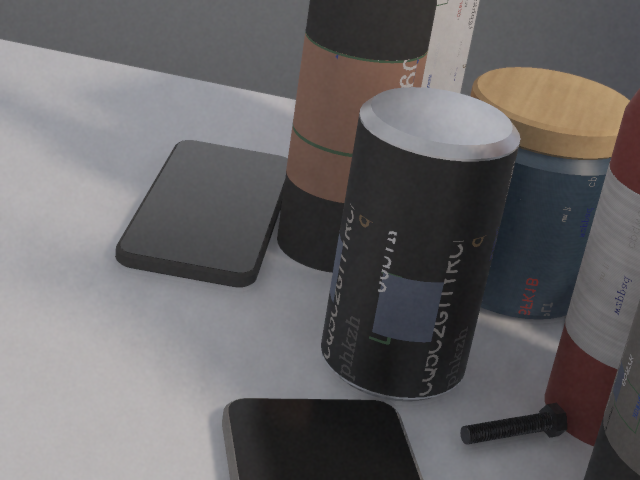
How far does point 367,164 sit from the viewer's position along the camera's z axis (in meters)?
0.47

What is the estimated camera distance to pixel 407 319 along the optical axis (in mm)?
486

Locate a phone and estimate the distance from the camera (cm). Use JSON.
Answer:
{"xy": [207, 215], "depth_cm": 61.8}

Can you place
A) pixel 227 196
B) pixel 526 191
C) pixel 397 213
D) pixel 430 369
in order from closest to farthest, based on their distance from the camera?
pixel 397 213 → pixel 430 369 → pixel 526 191 → pixel 227 196

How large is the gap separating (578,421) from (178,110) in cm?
36.0

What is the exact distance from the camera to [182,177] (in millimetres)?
653

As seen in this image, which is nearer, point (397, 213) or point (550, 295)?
point (397, 213)

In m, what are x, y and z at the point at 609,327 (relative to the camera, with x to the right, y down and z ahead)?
(0.117, 0.035, 0.478)

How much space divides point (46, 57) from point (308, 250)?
0.992 feet

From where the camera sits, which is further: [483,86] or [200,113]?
[200,113]

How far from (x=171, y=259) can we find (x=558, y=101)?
201 mm

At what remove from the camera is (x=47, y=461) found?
0.45 meters

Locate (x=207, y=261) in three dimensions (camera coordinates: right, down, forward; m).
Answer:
(-0.055, 0.010, 0.577)

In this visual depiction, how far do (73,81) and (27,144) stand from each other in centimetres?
10.4

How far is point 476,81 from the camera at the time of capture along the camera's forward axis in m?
0.58

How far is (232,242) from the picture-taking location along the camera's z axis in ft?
1.96

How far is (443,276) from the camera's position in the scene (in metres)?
0.48

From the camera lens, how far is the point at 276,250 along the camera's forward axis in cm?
61.3
